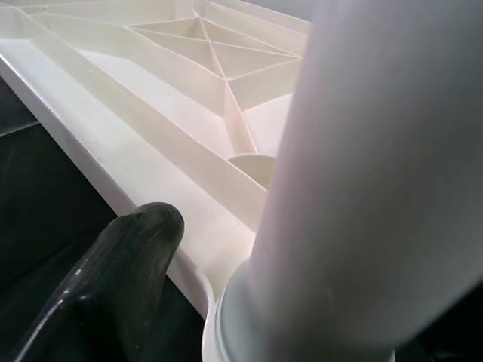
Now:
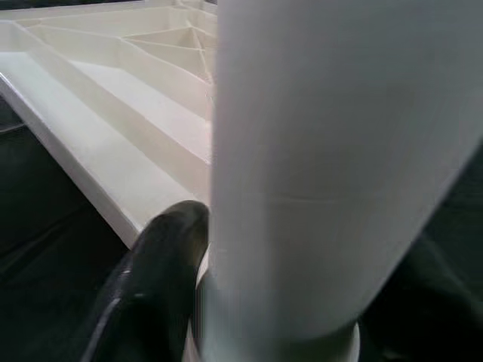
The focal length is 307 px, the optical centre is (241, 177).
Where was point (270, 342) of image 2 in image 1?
out of view
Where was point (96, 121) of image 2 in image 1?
[104, 134]
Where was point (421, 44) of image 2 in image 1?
out of view
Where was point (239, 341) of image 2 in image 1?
out of view
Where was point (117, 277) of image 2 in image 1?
on the gripper
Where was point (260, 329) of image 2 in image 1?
out of view
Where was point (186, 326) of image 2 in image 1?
on the gripper
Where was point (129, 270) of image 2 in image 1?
on the gripper
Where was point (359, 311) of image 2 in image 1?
on the gripper
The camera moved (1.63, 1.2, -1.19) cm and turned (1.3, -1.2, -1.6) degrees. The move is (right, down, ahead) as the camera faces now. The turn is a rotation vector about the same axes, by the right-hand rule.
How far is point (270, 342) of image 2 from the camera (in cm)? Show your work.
In image 1: out of view, so can't triangulate
Depth ≈ 6.1 cm
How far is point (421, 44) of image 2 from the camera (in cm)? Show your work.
In image 1: out of view, so can't triangulate
Depth ≈ 4.4 cm
